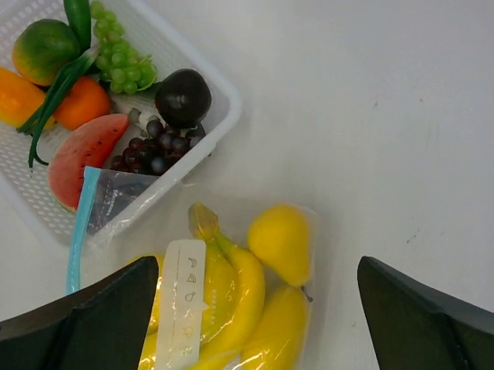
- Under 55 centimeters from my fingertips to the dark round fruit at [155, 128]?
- Yes
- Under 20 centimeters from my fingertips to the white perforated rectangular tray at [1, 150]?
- No
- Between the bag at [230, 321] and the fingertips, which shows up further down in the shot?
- The bag at [230, 321]
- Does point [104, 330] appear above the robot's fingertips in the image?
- No
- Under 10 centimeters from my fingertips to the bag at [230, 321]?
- No
